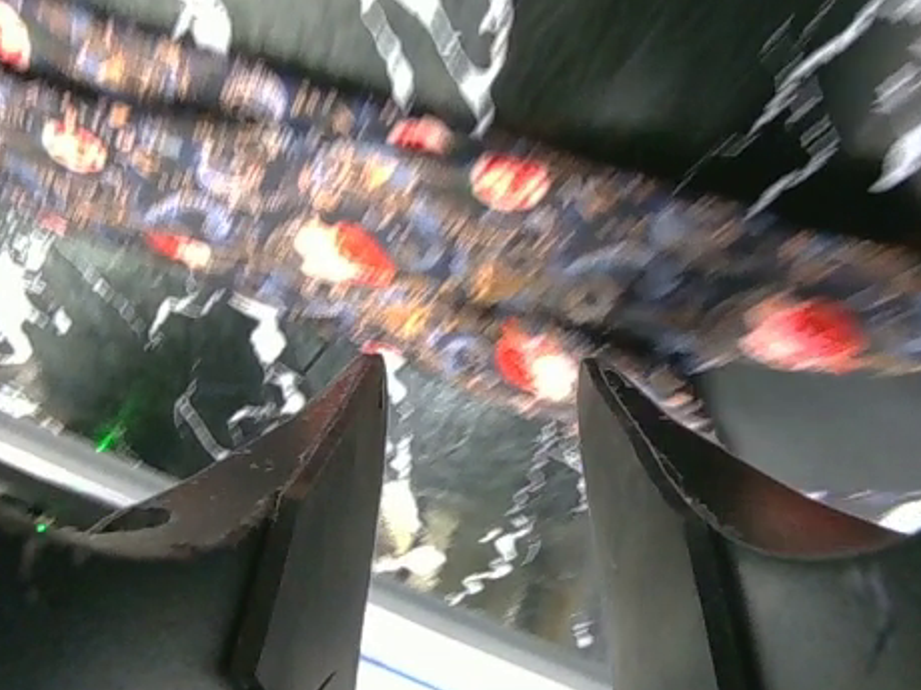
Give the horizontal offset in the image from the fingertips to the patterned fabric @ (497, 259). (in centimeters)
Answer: 0.3 centimeters right
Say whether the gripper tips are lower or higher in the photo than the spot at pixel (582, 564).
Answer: higher
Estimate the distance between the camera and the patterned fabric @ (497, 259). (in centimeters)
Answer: 14.5 centimeters
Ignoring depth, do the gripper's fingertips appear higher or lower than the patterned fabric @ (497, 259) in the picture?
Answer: lower
